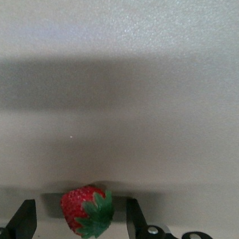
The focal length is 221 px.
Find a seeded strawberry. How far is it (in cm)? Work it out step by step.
Location: (85, 212)
Edge pixels: (82, 187), (97, 236)
Apparent size = sqrt((97 - 82)^2 + (236 - 187)^2) = 51 px
Physical size: about 3.2 cm
Depth = focal length * physical size / apparent size = 221 * 3.2 / 51 = 13.9 cm
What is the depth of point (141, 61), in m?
0.120
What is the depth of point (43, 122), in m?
0.137
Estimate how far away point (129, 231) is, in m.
0.141
